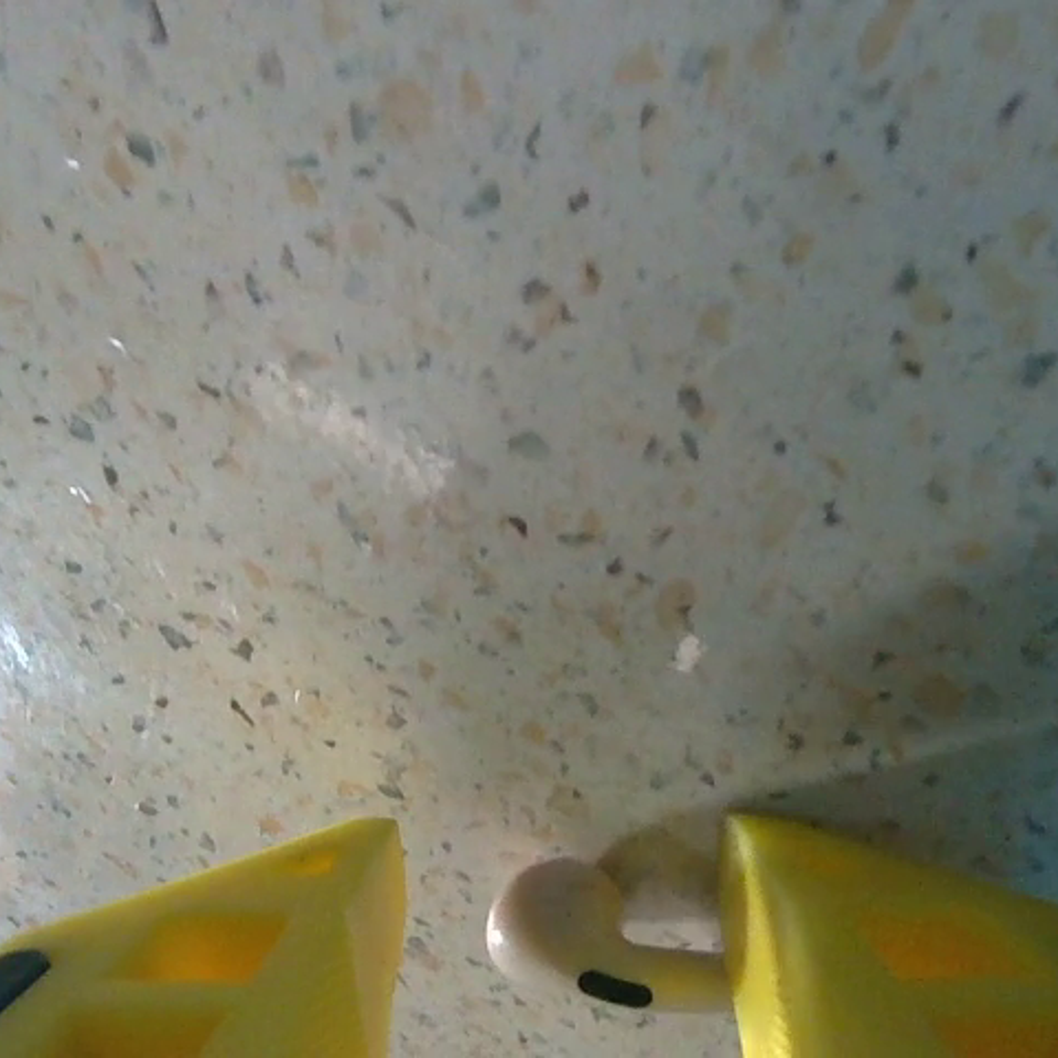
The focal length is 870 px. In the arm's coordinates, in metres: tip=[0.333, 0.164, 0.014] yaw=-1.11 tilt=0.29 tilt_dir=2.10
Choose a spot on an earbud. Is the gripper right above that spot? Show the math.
Earbud: pixel (567, 922)
Where the gripper would land: (560, 858)
Gap right in the picture ~ 0.002 m
Gap up in the picture ~ -0.004 m
Picture right, in the arm's axes = (cos(yaw), sin(yaw)) = (cos(-1.11), sin(-1.11)) = (0.445, -0.896)
Picture up, in the arm's axes = (-sin(yaw), cos(yaw)) = (0.896, 0.445)
Move = gap right * picture right + gap up * picture up = 0.002 * (0.445, -0.896) + (-0.004) * (0.896, 0.445) = (-0.003, -0.004) m
Goal = tip + move = (0.333, 0.164) + (-0.003, -0.004) = (0.330, 0.160) m
Length of the move = sqrt((-0.003)**2 + (-0.004)**2) = 0.005 m
Lined up (within 0.02 m)? 0.005 < 0.02, so yes
